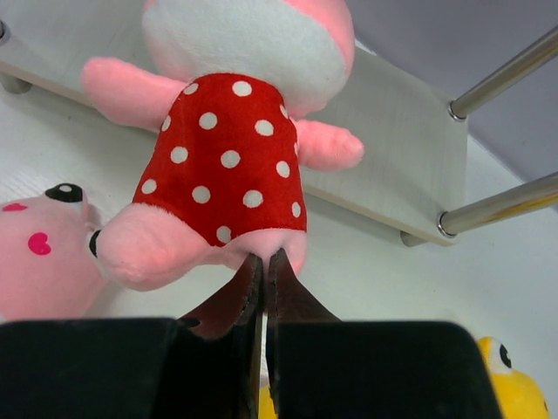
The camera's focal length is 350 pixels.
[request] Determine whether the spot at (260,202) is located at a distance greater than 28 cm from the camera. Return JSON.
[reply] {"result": false}
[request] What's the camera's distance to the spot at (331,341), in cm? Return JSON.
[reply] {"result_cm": 3.2}
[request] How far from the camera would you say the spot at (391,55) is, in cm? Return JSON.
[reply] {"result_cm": 50.7}
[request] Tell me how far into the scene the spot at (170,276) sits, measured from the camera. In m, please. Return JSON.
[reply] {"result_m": 0.138}
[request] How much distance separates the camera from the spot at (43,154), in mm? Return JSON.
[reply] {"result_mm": 320}
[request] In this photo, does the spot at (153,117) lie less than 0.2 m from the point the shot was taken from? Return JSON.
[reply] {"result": true}
